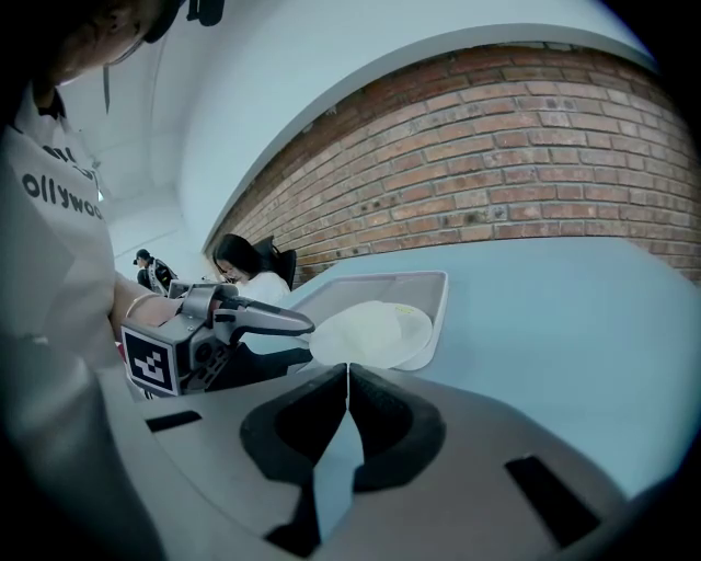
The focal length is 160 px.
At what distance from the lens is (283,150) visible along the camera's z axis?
2.378 feet

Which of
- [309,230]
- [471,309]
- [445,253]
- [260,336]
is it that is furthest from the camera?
[309,230]

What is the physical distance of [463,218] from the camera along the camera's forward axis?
0.477m

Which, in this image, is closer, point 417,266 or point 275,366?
point 275,366

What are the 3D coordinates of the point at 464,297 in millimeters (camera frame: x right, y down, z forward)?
(200, 24, 250)

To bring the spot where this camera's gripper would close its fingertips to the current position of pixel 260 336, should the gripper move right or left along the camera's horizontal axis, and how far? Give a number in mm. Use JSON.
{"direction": "left", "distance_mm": 196}

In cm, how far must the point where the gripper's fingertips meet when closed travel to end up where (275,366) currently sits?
9.9

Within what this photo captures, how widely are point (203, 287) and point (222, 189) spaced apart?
1.406m

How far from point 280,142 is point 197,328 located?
35.87 inches

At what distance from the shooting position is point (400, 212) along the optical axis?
592 millimetres

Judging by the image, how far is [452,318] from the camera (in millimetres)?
217

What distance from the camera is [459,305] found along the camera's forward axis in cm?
23.8

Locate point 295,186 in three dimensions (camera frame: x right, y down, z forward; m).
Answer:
(-0.292, -0.529, 0.807)

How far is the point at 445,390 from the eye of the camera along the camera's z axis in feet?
0.220

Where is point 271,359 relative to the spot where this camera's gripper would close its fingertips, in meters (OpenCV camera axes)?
(-0.081, 0.034, 0.062)

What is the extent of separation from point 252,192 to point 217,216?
1.916ft

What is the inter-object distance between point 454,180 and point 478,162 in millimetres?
99

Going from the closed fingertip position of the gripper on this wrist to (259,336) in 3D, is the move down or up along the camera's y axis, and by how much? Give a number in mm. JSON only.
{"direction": "down", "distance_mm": 71}

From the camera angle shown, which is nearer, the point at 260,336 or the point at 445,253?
the point at 260,336

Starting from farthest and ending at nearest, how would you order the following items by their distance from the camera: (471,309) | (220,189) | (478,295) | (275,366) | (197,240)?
(197,240), (220,189), (478,295), (471,309), (275,366)

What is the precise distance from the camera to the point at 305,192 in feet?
2.597

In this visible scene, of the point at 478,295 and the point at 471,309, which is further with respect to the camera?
the point at 478,295

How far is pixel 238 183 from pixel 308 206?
1.826ft

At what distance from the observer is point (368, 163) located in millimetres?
566

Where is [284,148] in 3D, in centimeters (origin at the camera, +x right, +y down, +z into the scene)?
(-34.8, -73.0, 71.4)

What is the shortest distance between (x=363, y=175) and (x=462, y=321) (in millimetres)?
641

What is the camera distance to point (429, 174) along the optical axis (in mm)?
474
